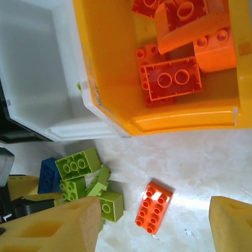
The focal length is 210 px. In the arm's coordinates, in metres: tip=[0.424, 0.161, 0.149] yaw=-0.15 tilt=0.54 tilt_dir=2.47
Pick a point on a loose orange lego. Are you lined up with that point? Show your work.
Loose orange lego: at (153, 207)
Spot straight below the gripper: (214, 139)
Offset right in the picture ≈ -0.067 m
Offset up in the picture ≈ -0.090 m
Picture right, in the arm's axes = (cos(yaw), sin(yaw)) = (cos(-0.15), sin(-0.15)) = (0.989, -0.149)
Picture up, in the arm's axes = (-sin(yaw), cos(yaw)) = (0.149, 0.989)
Move = offset right × picture right + offset up × picture up = -0.067 × (0.989, -0.149) + (-0.090) × (0.149, 0.989) = (-0.080, -0.079) m
Goal = tip + move = (0.424, 0.161) + (-0.080, -0.079) = (0.344, 0.082) m
Distance to move = √((-0.080)² + (-0.079)²) = 0.112 m
Lined up (within 0.02 m)? 0.112 ≥ 0.02, so no
